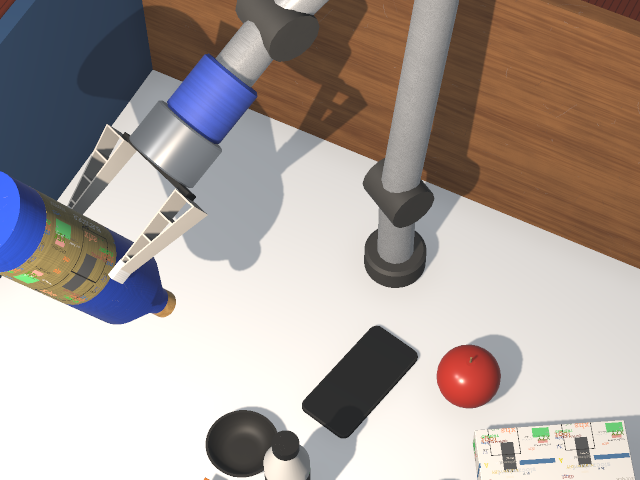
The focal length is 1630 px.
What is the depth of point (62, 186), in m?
2.108
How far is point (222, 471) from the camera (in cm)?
187.1
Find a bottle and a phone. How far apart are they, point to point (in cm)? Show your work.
Bottle: at (286, 458), depth: about 174.2 cm
Phone: at (359, 381), depth: about 195.1 cm
Difference in the image plane: about 10.5 cm
Depth difference = 195.1 - 174.2 = 20.9 cm
Straight-line distance = sqrt(difference in the image plane^2 + depth difference^2) = sqrt(10.5^2 + 20.9^2) = 23.4 cm
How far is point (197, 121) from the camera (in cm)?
159.7
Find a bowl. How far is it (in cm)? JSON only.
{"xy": [240, 443], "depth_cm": 191.3}
